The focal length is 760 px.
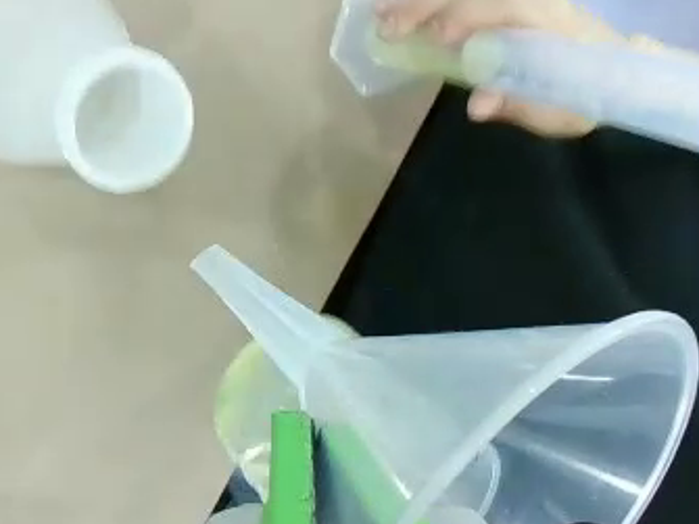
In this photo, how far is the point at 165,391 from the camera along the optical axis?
0.489m

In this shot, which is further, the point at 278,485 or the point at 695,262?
the point at 695,262

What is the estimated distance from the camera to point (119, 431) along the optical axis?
1.570 ft

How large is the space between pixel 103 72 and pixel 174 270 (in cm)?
24.2

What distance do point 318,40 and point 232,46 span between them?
0.060 m

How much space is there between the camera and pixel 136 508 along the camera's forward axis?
508 millimetres

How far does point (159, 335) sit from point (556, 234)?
0.850 ft

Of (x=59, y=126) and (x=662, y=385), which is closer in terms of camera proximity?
(x=662, y=385)

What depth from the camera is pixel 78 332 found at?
438 millimetres

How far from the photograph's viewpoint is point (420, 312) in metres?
0.517

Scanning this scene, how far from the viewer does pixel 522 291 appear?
0.465 m

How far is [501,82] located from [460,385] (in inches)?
10.56

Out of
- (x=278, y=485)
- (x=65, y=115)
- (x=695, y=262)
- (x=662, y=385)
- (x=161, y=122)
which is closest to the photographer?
(x=278, y=485)

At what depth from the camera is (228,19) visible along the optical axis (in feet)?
1.394

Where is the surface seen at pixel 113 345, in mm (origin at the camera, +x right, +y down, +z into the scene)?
(-147, 52, 454)

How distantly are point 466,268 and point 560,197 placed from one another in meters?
0.078

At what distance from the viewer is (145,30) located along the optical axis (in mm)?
397

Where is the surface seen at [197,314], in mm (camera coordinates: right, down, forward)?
(-99, 34, 483)

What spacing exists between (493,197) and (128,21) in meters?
0.262

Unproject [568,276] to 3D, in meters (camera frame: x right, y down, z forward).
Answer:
(0.133, 0.009, 0.448)

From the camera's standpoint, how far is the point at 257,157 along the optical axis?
46.8 centimetres

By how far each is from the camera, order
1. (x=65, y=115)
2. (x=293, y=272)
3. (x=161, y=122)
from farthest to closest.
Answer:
(x=293, y=272)
(x=161, y=122)
(x=65, y=115)

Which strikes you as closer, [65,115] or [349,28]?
[65,115]
